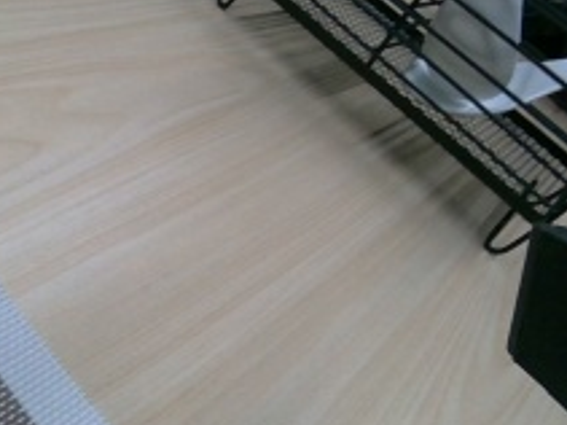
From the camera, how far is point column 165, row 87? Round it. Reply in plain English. Measured from the camera, point column 165, row 87 is 25 centimeters away.
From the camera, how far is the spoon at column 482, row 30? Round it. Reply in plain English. Measured from the camera, the spoon at column 482, row 30 is 26 centimeters away.
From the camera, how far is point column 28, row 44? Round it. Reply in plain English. Measured from the camera, point column 28, row 44 is 23 centimeters away.
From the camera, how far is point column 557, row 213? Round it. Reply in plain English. Measured from the camera, point column 557, row 213 is 27 centimeters away.
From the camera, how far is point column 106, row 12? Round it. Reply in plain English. Measured from the camera, point column 106, row 12 is 27 centimeters away.
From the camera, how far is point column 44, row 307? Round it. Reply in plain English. Measured from the camera, point column 44, row 307 is 16 centimeters away.
